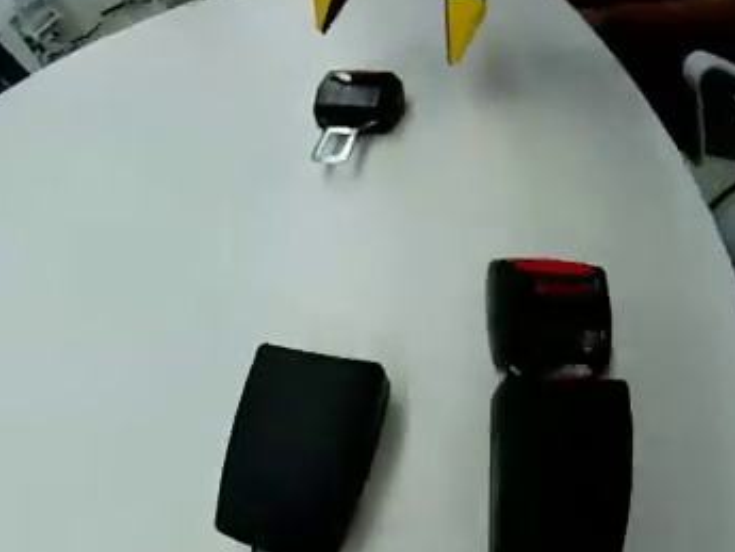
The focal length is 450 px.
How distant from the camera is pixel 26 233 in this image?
297mm

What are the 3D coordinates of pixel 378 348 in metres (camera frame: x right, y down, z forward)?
(0.005, 0.031, 0.196)

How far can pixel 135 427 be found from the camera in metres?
0.186

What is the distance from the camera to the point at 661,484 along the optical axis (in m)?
0.144

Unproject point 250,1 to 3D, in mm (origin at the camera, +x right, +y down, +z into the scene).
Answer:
(-139, -392, 533)

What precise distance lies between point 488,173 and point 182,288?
7.26 inches

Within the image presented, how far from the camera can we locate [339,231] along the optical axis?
239mm

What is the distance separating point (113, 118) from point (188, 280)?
264 millimetres

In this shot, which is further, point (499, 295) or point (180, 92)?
point (180, 92)

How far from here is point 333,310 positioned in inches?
8.27

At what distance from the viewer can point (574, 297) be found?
166mm

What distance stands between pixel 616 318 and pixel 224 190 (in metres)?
0.234

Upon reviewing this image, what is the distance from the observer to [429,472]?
0.531 feet

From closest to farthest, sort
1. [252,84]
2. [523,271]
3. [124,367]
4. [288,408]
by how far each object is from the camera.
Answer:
[288,408]
[523,271]
[124,367]
[252,84]

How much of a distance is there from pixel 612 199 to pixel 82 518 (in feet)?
1.076

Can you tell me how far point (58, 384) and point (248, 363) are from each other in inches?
4.70

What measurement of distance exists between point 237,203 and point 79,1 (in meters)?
3.918

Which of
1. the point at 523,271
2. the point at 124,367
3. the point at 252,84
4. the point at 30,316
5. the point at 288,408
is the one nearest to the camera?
the point at 288,408

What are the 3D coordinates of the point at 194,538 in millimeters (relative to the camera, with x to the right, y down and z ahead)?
(-69, 107, 153)

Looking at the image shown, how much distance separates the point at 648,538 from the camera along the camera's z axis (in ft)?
0.433

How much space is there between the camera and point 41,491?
6.62 inches

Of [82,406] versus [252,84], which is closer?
[82,406]
